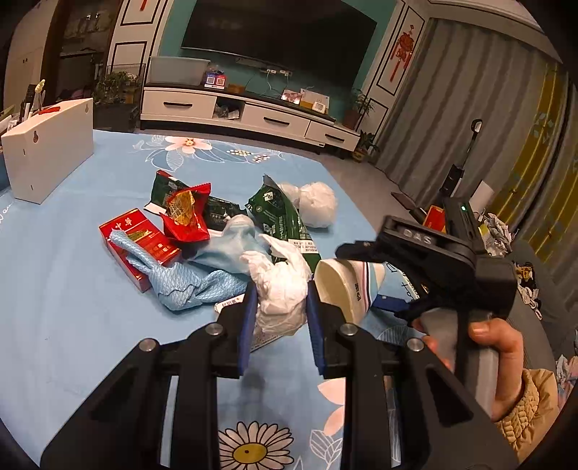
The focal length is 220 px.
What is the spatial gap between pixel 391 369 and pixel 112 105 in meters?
2.01

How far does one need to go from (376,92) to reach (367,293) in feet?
8.58

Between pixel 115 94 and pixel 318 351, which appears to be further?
pixel 115 94

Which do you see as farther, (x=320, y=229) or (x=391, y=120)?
(x=391, y=120)

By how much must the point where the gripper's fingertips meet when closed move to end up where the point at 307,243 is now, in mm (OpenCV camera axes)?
(30, -22, 117)

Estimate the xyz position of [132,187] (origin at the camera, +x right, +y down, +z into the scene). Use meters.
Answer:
(-0.224, -0.068, 0.278)

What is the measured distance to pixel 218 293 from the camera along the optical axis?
192 millimetres

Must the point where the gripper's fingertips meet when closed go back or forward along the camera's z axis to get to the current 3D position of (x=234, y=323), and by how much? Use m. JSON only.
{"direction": "back", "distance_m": 0.049}

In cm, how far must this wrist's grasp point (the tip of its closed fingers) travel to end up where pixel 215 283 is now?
8.6

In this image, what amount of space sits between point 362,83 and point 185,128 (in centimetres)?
185.2

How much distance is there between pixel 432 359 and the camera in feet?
0.17

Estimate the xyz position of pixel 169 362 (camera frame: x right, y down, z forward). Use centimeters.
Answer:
(-3.8, 4.5, 6.0)

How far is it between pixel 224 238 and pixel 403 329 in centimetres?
24.6

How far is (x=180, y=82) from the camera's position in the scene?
1.33 meters

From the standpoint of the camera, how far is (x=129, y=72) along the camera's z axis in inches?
47.22

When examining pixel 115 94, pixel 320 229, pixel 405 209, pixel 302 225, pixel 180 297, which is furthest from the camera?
pixel 405 209

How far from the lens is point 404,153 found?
2.17 metres

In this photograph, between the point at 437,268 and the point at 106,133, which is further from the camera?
the point at 106,133

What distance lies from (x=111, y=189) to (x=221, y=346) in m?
0.32

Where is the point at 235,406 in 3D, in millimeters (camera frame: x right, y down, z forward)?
(-35, 135, 132)

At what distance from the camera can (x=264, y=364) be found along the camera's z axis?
0.17 meters

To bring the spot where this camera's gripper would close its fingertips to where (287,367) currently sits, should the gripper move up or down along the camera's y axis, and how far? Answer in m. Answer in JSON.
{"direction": "down", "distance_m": 0.085}

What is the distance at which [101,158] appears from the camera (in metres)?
0.30

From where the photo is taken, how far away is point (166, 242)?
204 mm

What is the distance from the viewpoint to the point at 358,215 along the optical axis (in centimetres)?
42.6

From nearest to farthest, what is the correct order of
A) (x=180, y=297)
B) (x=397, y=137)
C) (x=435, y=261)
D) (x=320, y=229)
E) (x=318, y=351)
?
1. (x=318, y=351)
2. (x=435, y=261)
3. (x=180, y=297)
4. (x=320, y=229)
5. (x=397, y=137)

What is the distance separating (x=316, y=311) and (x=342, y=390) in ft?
0.46
